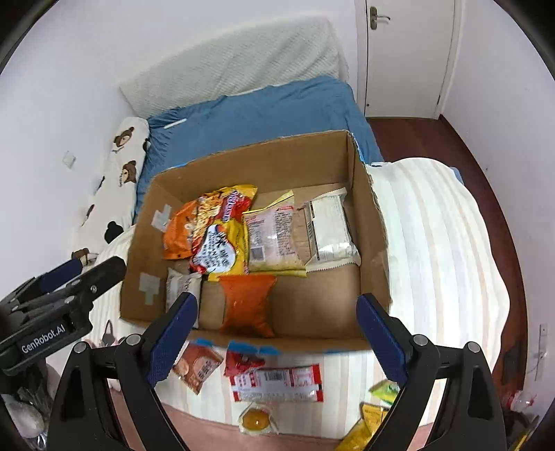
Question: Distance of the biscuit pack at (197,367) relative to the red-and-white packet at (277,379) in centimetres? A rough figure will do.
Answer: Approximately 13 cm.

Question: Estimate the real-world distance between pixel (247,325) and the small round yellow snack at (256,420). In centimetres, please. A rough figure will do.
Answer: Approximately 15 cm.

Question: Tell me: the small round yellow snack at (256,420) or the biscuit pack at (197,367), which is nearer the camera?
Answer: The small round yellow snack.

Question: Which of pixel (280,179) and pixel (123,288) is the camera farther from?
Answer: Pixel (280,179).

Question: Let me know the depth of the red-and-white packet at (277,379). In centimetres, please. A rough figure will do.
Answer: Approximately 24 cm.

